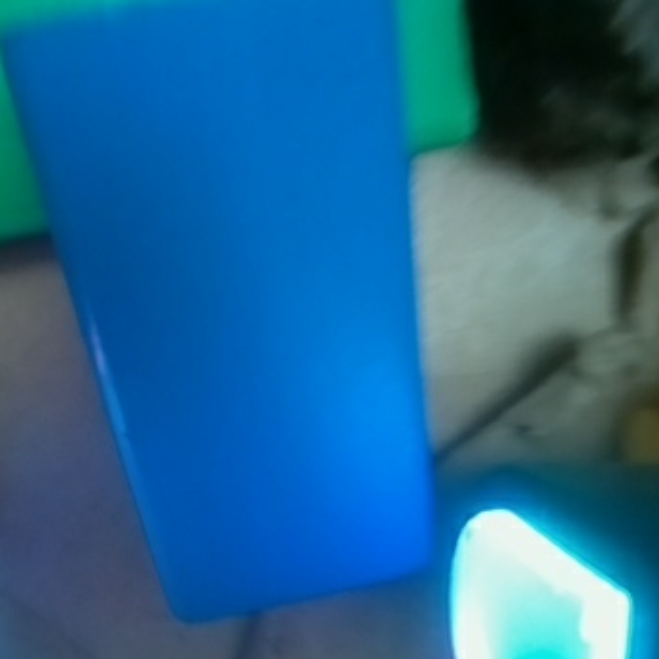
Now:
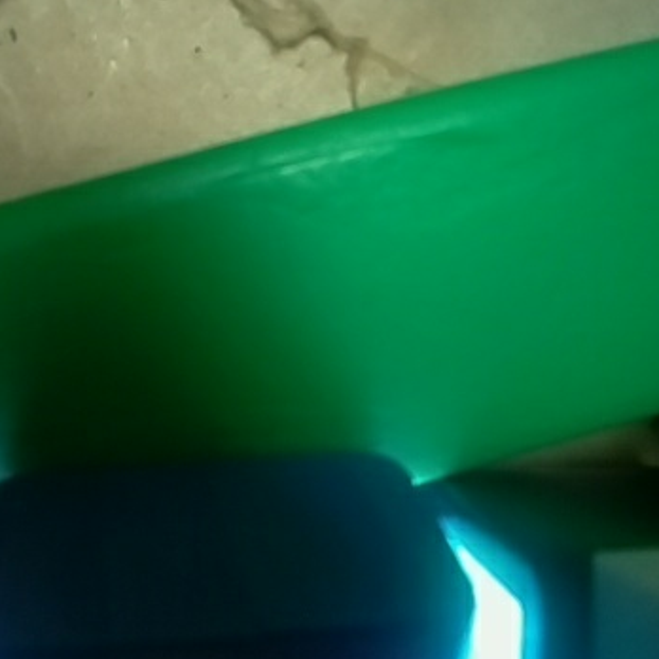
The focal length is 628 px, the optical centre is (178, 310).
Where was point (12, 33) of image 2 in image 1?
out of view
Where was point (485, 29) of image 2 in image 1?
out of view
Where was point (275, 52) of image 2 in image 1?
out of view
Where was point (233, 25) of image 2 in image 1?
out of view
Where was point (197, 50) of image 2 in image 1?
out of view
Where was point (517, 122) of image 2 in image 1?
out of view
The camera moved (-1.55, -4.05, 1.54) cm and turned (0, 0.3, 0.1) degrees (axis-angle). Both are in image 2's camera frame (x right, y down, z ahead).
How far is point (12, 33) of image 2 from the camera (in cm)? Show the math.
In image 1: out of view, so can't triangulate
Estimated depth ≈ 5.5 cm
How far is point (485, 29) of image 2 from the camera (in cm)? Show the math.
In image 1: out of view, so can't triangulate
Estimated depth ≈ 5.5 cm
